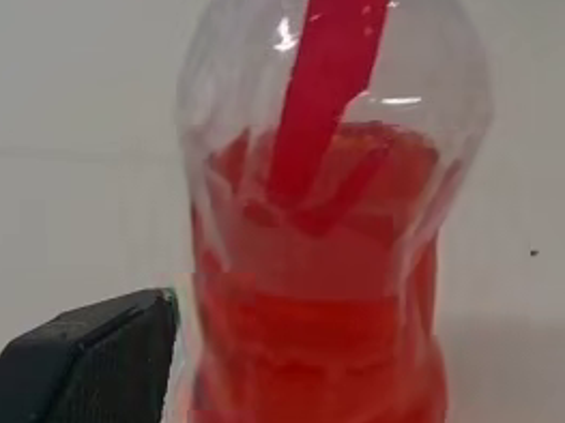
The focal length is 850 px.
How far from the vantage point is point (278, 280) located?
15.0cm

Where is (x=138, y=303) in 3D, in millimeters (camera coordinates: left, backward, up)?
(16, -98, -10)

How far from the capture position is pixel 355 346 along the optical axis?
157mm

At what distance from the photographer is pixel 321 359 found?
0.158m

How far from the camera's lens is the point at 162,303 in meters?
0.101

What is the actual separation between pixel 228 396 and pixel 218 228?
0.039 meters

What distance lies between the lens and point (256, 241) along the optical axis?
148 mm

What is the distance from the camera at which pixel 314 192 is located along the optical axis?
0.459ft

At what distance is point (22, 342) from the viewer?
82 millimetres

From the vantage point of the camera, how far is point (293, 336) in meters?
0.156

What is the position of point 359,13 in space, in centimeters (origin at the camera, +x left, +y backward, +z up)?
(-1.2, -13.0, 3.0)

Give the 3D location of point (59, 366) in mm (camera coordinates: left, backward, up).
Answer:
(19, -77, -14)

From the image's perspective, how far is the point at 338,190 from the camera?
13.9 centimetres
